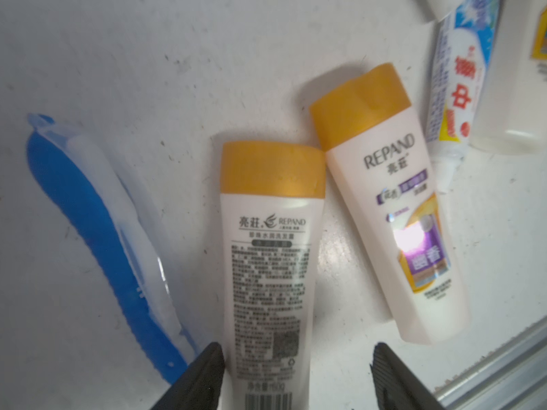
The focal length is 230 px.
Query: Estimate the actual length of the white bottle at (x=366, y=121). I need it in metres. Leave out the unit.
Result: 0.12
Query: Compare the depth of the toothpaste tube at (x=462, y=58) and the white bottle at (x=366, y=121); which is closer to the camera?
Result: white bottle
